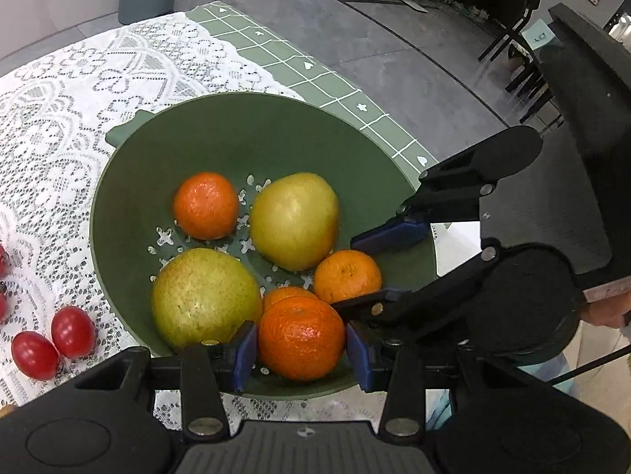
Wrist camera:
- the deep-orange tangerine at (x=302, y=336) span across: 41 millimetres
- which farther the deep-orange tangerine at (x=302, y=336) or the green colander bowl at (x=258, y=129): the green colander bowl
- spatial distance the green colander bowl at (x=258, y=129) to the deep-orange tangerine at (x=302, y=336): 159 millimetres
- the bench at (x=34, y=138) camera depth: 229 millimetres
